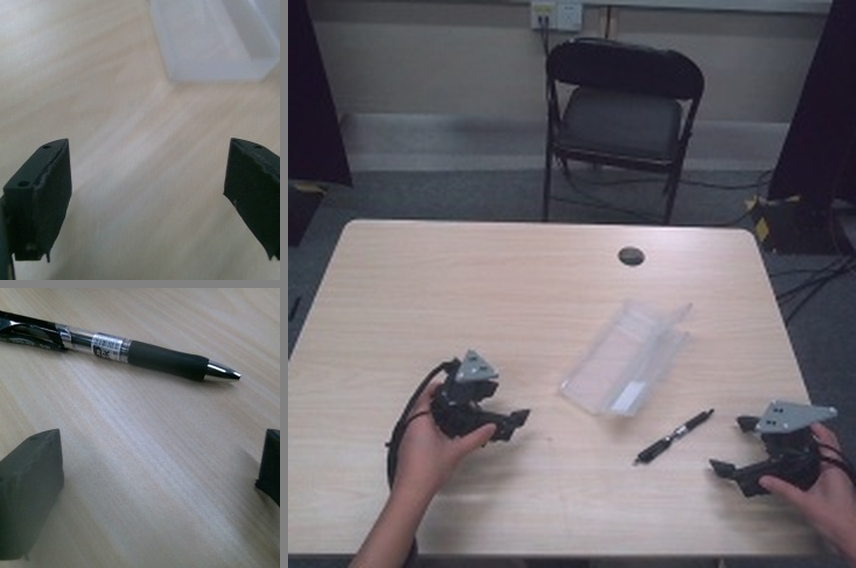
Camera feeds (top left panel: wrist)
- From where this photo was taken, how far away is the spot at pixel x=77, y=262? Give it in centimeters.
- The depth of the spot at pixel x=77, y=262 is 10.8 centimeters.
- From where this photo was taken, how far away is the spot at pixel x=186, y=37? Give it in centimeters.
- The depth of the spot at pixel x=186, y=37 is 18.8 centimeters.
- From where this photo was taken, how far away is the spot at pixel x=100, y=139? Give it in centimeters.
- The depth of the spot at pixel x=100, y=139 is 13.8 centimeters.
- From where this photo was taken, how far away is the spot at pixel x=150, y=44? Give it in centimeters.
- The depth of the spot at pixel x=150, y=44 is 17.9 centimeters.
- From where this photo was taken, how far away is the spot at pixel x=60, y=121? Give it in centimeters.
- The depth of the spot at pixel x=60, y=121 is 14.0 centimeters.
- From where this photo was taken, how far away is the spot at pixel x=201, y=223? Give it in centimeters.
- The depth of the spot at pixel x=201, y=223 is 12.5 centimeters.
